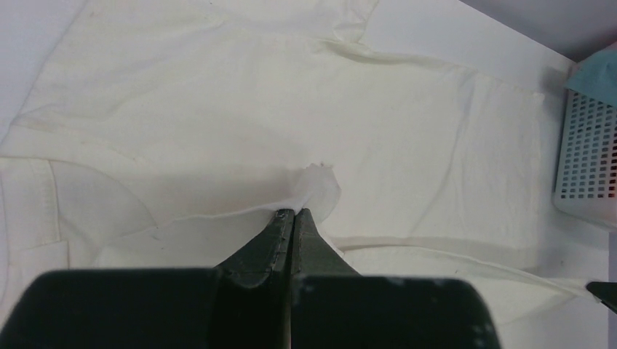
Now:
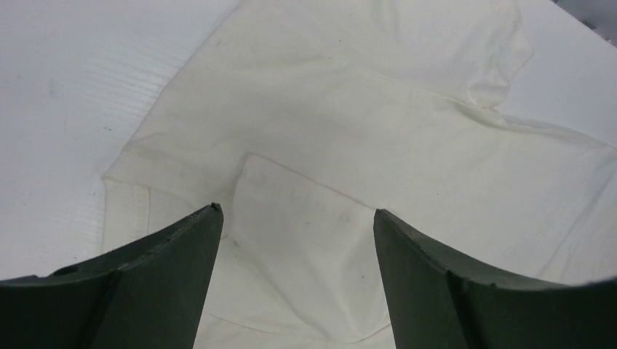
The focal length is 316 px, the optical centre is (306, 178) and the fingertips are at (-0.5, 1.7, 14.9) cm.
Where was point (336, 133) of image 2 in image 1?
[229, 84]
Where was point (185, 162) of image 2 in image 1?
[86, 130]
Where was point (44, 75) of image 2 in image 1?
out of view
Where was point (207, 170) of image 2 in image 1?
[111, 135]
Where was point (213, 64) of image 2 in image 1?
[92, 34]
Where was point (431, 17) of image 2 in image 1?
out of view
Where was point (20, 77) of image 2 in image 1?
out of view
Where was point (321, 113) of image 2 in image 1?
[210, 67]
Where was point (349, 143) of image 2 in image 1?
[245, 92]
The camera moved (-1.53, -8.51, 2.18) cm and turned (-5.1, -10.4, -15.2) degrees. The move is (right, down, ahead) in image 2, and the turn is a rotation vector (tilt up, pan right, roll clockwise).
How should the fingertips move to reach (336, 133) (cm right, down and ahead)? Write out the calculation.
In image 1: (229, 84)
Lens distortion: small
With the camera's turn undone = (229, 84) rotated by (5.1, 10.4, 15.2) degrees = (317, 45)
Parallax in y = 45 - 133 = -88 px
Pixels from centre = 45 - 178 = -133 px
Depth = (focal length × move down - pixels from centre × move ahead) / parallax = (316 × (-8.51) - (-133) × 2.18) / (-88) = (-2689.16 - (-289.94)) / (-88) = -2399.22 / (-88) = 27.3 cm
Right of the camera = (x - centre x) × depth / focal length = (336 - 306) × 27.3 / 316 = 2.6 cm
Down from the camera = (y - centre y) × depth / focal length = (133 - 178) × 27.3 / 316 = -3.9 cm
Offset = (right, down, depth) - fingertips = (2.6, -3.9, 27.3) - (-0.5, 1.7, 14.9) = (3.1, -5.6, 12.4) cm
If I closed now, would that point be between the fingertips? no
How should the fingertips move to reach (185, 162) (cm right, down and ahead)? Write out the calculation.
In image 1: (86, 130)
Lens distortion: small
With the camera's turn undone = (86, 130) rotated by (5.1, 10.4, 15.2) degrees = (179, 62)
Parallax in y = 62 - 162 = -100 px
Pixels from centre = 62 - 178 = -116 px
Depth = (focal length × move down - pixels from centre × move ahead) / parallax = (316 × (-8.51) - (-116) × 2.18) / (-100) = (-2689.16 - (-252.88)) / (-100) = -2436.28 / (-100) = 24.4 cm
Right of the camera = (x - centre x) × depth / focal length = (185 - 306) × 24.4 / 316 = -9.3 cm
Down from the camera = (y - centre y) × depth / focal length = (162 - 178) × 24.4 / 316 = -1.2 cm
Offset = (right, down, depth) - fingertips = (-9.3, -1.2, 24.4) - (-0.5, 1.7, 14.9) = (-8.8, -2.9, 9.5) cm
If I closed now, would that point be between the fingertips? no
